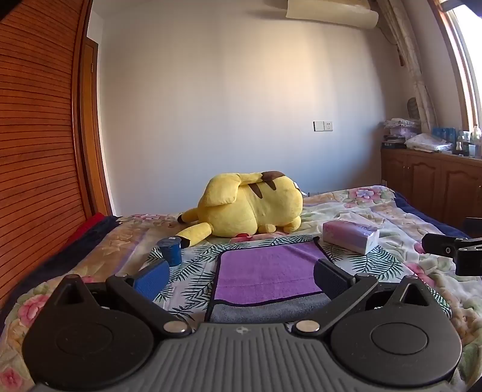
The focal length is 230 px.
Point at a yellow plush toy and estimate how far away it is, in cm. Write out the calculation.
Location: (236, 203)
Edge pixels: (234, 173), (242, 233)
Size in the image = √((242 − 234)² + (233 − 173)²) = 61 px
Physical size ≈ 21.6 cm
Distance from the camera = focal length × physical size / size in the image = 230 × 21.6 / 61 = 81.4 cm
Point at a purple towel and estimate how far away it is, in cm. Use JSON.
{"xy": [253, 275], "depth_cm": 50.5}
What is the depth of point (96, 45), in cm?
134.1
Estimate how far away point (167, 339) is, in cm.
5.6
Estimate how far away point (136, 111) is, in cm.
162.4
